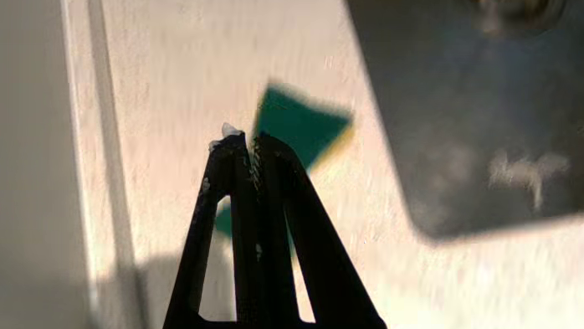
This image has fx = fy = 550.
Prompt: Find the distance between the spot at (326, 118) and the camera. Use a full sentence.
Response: From where the picture was taken, the spot at (326, 118) is about 30.5 cm away.

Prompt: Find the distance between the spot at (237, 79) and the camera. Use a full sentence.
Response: From where the picture was taken, the spot at (237, 79) is about 32.7 cm away.

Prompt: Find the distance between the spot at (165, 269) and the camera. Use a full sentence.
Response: From where the picture was taken, the spot at (165, 269) is about 27.3 cm away.

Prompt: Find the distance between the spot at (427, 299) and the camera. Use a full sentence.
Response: From where the picture was taken, the spot at (427, 299) is about 29.3 cm away.

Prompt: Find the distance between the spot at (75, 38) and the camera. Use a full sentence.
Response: From where the picture was taken, the spot at (75, 38) is about 31.1 cm away.

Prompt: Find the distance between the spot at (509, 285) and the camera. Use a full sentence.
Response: From where the picture was taken, the spot at (509, 285) is about 30.0 cm away.

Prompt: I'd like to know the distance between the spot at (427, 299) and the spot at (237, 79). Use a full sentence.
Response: As the crow flies, the spot at (427, 299) to the spot at (237, 79) is 16.2 cm.

